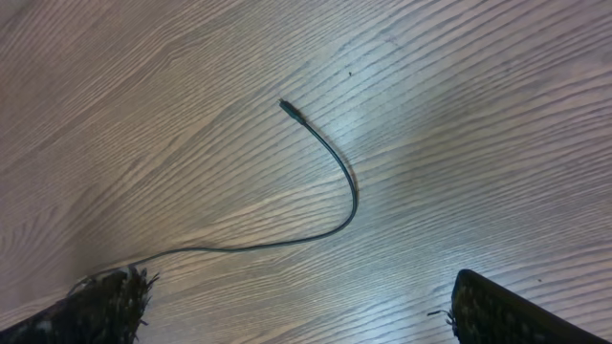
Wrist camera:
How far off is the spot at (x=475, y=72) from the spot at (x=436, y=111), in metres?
approx 0.049m
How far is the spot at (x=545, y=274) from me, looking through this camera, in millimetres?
310mm.
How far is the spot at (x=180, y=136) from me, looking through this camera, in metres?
About 0.394m from the camera.
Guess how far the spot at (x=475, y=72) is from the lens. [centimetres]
It's about 29.4cm away.
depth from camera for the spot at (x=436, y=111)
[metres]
Roughly 0.309m from the viewpoint.
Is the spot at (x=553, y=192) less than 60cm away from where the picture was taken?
Yes.
